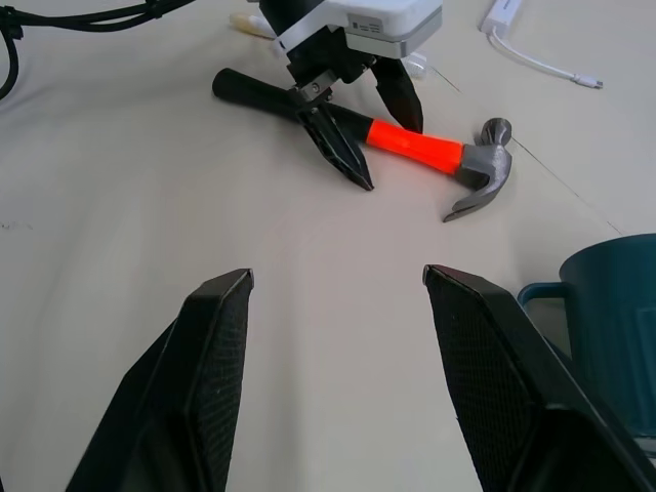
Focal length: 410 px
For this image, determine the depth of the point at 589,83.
37.8 centimeters
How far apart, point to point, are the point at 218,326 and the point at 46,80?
36.0 centimeters
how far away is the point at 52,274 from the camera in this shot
24.4 centimeters
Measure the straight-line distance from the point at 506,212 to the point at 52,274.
30.5 centimeters
